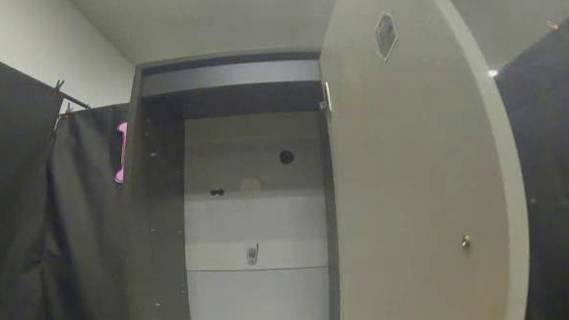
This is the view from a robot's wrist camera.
Q1. Please determine how far apart the surface at [319, 85] and the surface at [284, 142] are.
[A] 26cm
[B] 37cm
A1. [A] 26cm

Q2. what depth is the surface at [299, 236] at
[A] 42cm
[B] 73cm
A2. [B] 73cm

Q3. What is the depth value of the surface at [110, 119]?
[A] 128cm
[B] 86cm
A3. [A] 128cm

Q4. The surface at [72, 228]: less than 60cm from camera?
[A] Yes
[B] No
A4. [B] No

Q5. Quick one: the surface at [319, 85] nearer the lens than the surface at [284, 142]?
[A] No
[B] Yes
A5. [B] Yes

Q6. Is distance camera to the surface at [96, 130] smaller than 60cm?
[A] No
[B] Yes
A6. [A] No

